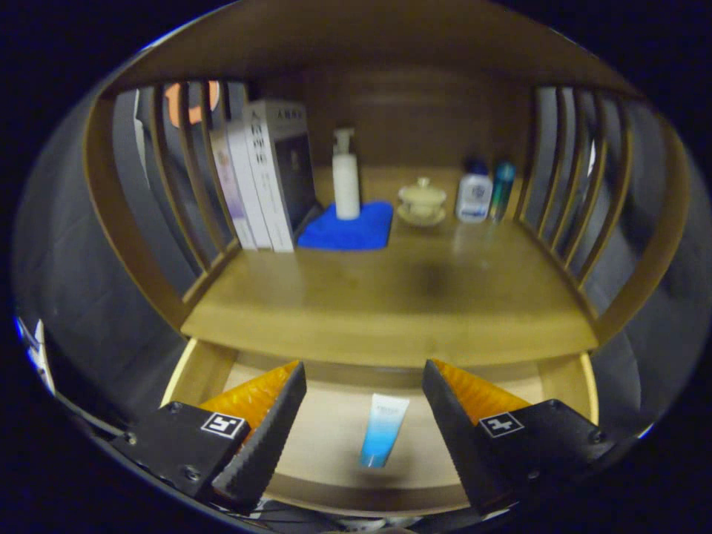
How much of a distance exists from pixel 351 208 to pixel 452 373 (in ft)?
1.155

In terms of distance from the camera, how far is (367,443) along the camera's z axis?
198 millimetres

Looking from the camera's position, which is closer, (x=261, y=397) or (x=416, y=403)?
(x=261, y=397)

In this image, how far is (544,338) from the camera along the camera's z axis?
7.29 inches

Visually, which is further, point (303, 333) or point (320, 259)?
point (320, 259)

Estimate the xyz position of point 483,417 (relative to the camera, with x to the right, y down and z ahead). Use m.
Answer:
(0.053, 0.073, 0.070)

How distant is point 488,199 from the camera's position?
1.213 feet

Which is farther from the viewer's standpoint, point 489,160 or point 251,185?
point 489,160

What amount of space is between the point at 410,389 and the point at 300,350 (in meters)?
0.159

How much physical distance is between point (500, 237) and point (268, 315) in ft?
1.257

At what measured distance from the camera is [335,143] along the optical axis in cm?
36.5

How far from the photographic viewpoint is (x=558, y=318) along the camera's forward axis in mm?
200

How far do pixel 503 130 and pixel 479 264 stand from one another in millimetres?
291

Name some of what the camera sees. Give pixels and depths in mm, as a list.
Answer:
- white pump bottle (345, 174): 372 mm
- blue cloth (348, 226): 385 mm
- saucer (423, 221): 384 mm
- wooden countertop (391, 304): 255 mm
- drawer (199, 371): 228 mm

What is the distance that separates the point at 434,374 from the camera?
12.2 centimetres

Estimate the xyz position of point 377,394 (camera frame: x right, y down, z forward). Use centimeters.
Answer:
(2.5, 18.5, 26.2)

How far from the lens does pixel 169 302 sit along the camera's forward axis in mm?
218

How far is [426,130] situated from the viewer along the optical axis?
13.01 inches
